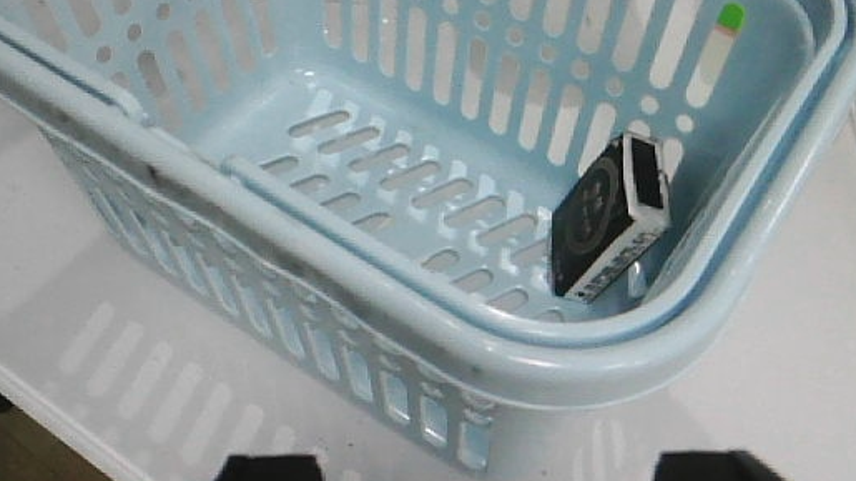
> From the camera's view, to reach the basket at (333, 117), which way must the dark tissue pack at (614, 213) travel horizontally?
left
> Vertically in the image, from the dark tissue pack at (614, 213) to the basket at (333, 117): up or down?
up
